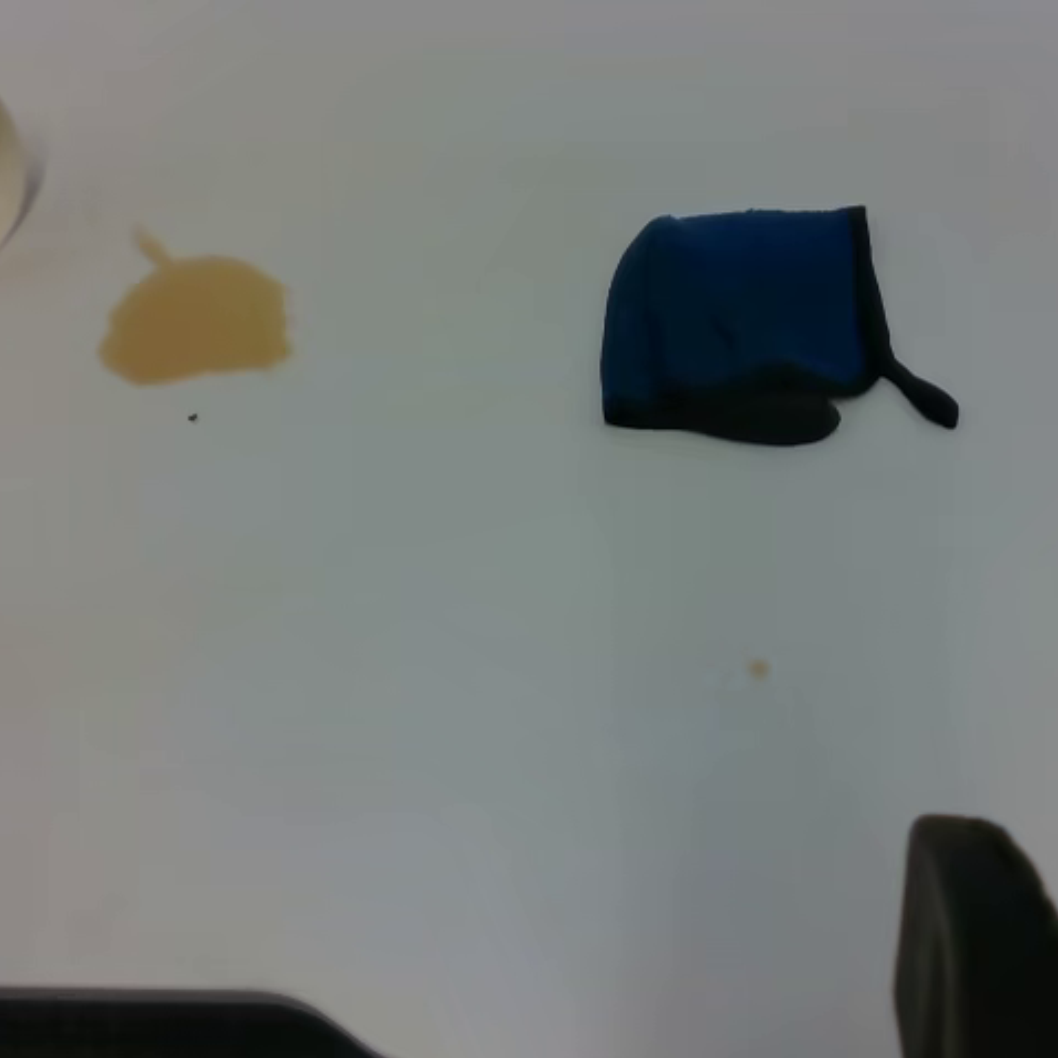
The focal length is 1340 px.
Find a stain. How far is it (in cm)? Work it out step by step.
Pixel: (206, 315)
Edge pixels: (123, 302), (289, 352)
Apparent span = √((289 − 123)² + (352 − 302)²) = 173 px
Actual span ≈ 8.3 cm
Depth = focal length × actual span ÷ apparent span = 1340 × 8.3 ÷ 173 = 64.3 cm
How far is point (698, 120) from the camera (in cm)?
67.6
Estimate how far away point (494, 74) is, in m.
0.698
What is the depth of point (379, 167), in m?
0.664
